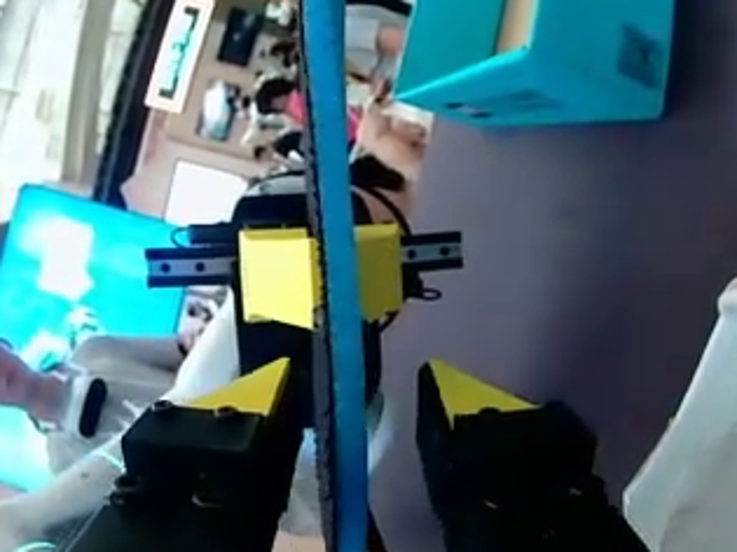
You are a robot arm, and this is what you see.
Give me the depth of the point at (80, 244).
About 54.1 inches.
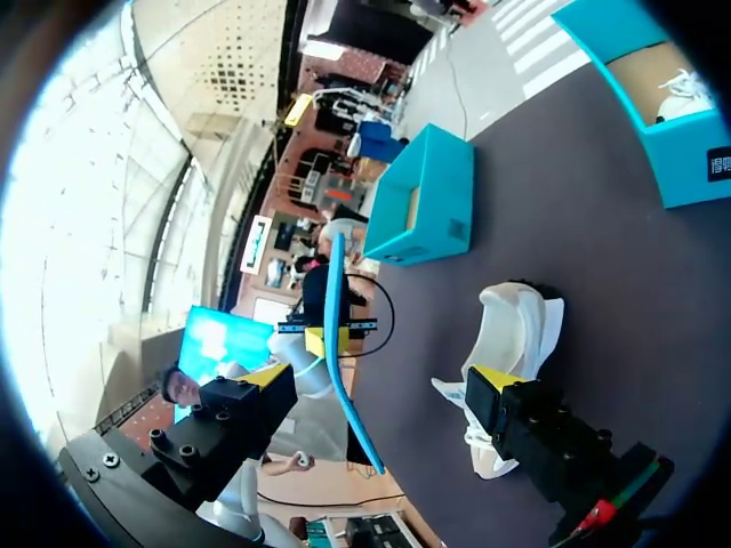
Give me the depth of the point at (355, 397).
About 38.6 inches.
